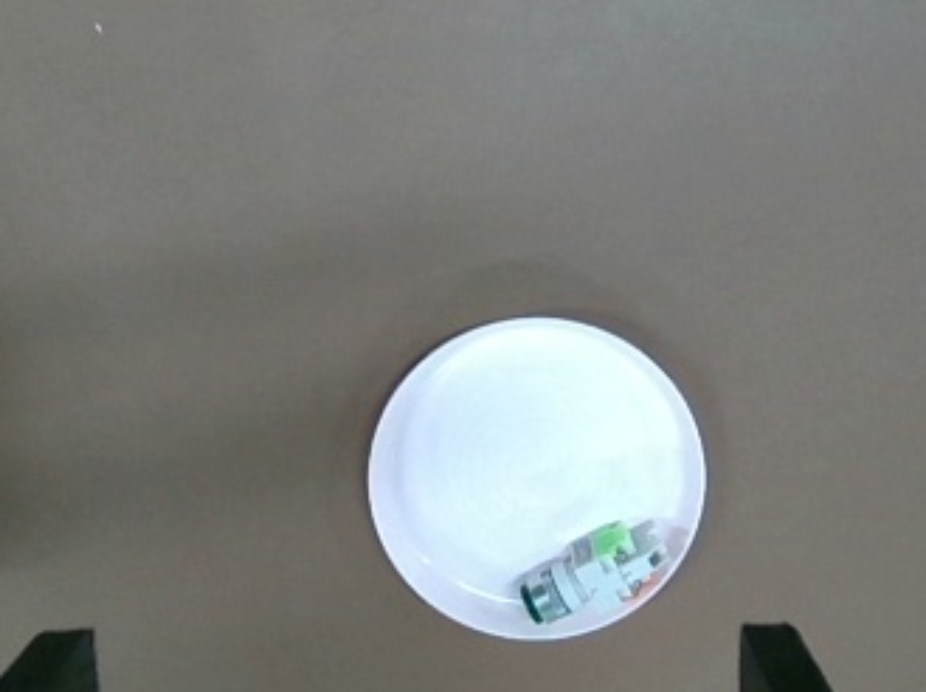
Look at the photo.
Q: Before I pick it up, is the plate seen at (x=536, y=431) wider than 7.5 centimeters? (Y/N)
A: Y
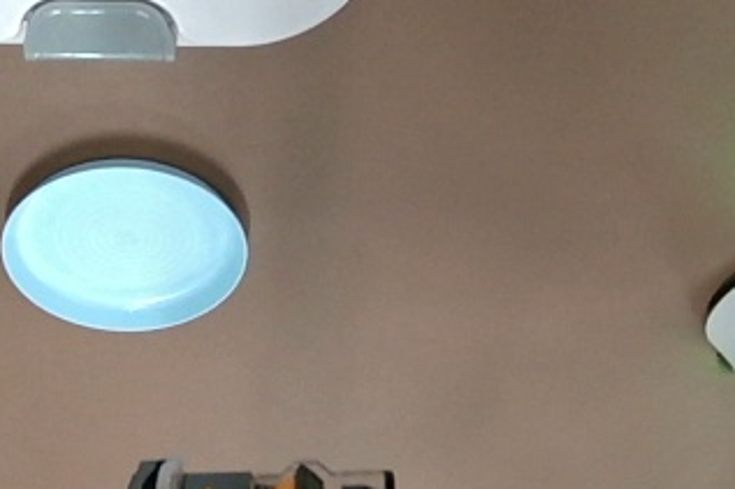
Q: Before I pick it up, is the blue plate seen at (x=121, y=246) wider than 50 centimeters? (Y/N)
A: N
